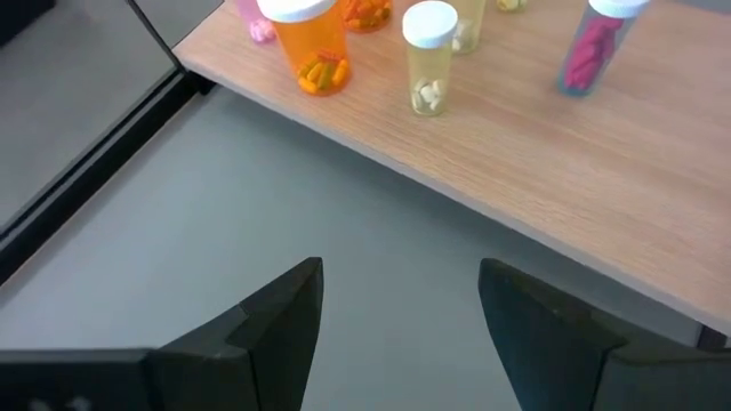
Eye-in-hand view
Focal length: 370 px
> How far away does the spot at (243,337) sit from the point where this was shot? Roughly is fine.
61mm
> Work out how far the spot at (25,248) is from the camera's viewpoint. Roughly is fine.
272mm
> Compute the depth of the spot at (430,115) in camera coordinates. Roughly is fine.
226mm
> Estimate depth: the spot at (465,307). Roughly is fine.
219mm
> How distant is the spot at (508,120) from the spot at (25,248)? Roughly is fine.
352mm
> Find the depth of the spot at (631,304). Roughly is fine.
208mm
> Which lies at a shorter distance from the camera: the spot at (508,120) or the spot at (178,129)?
the spot at (508,120)
